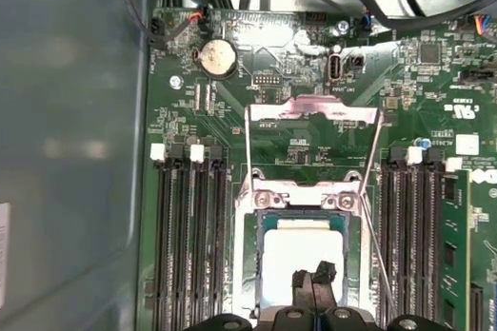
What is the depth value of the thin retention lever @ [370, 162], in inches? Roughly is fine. 8
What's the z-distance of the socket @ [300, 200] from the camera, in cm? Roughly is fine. 21
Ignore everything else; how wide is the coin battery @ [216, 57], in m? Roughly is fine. 0.02
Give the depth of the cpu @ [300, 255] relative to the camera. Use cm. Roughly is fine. 20
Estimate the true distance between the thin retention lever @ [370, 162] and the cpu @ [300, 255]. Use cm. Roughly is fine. 6
